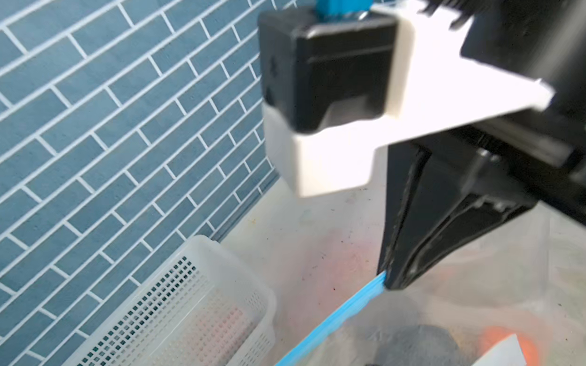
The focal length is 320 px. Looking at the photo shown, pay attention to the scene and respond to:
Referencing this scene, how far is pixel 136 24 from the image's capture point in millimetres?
538

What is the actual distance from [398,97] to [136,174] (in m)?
0.590

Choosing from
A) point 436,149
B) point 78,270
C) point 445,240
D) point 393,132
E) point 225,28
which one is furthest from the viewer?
point 225,28

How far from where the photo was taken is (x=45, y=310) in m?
0.521

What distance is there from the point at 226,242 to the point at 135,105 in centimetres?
32.8

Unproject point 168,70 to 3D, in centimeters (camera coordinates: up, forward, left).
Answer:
(19.4, 59.1, 23.3)

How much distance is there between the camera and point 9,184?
0.455 metres

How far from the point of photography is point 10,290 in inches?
18.92

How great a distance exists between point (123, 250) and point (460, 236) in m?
0.609

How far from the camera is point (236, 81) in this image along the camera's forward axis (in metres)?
0.703

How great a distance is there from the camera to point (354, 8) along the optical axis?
0.082 m

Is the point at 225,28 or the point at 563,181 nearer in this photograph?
the point at 563,181

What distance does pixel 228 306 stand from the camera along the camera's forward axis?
580mm

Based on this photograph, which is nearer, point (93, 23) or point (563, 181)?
point (563, 181)

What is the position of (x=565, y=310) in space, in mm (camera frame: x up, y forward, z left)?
(-153, 409, -351)

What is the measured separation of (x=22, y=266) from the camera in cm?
48.5

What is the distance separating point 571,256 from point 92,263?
765 mm

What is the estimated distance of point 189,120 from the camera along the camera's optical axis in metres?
0.639

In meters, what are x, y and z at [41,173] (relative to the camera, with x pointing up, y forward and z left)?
(0.014, 0.481, 0.391)

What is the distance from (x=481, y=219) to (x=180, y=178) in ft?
1.958

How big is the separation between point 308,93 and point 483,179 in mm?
79

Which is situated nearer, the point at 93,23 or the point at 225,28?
the point at 93,23

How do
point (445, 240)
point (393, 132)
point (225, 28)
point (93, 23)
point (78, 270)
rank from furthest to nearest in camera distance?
point (225, 28)
point (78, 270)
point (93, 23)
point (445, 240)
point (393, 132)
